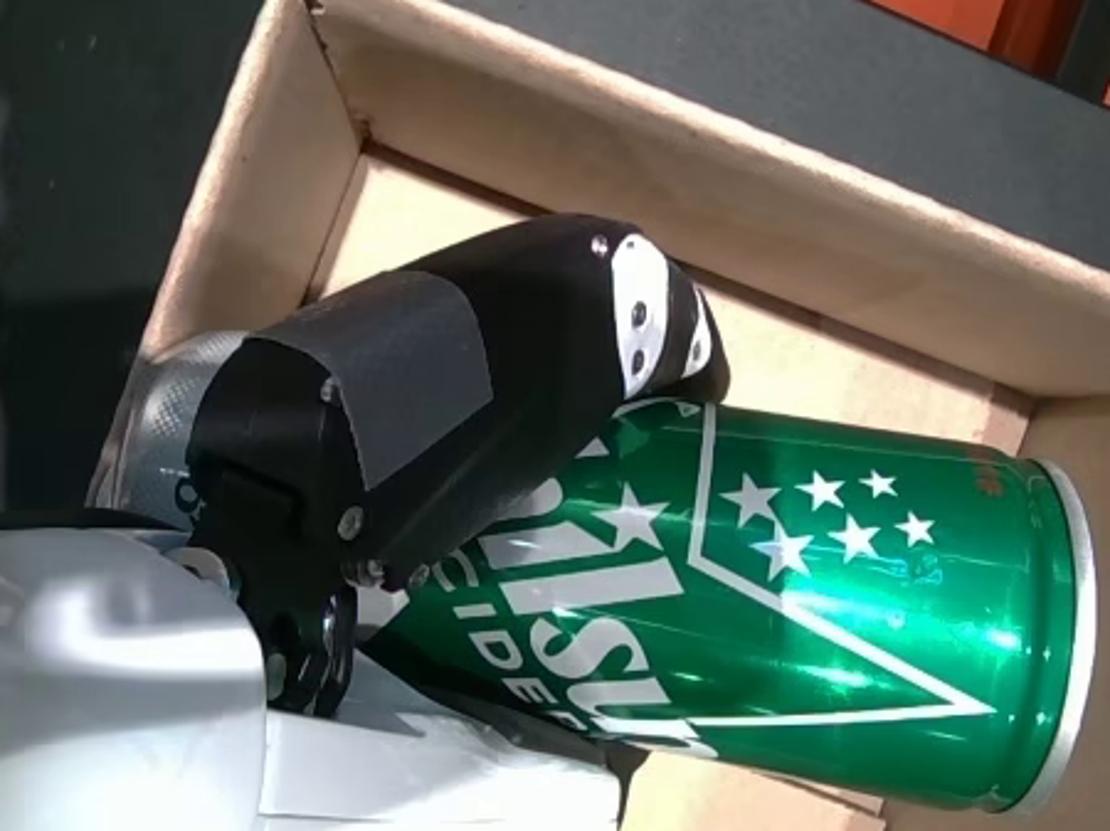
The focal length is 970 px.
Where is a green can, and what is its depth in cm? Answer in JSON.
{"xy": [839, 605], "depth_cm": 11.0}
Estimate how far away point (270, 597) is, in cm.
9.9
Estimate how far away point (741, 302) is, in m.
0.26
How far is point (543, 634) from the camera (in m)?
0.12
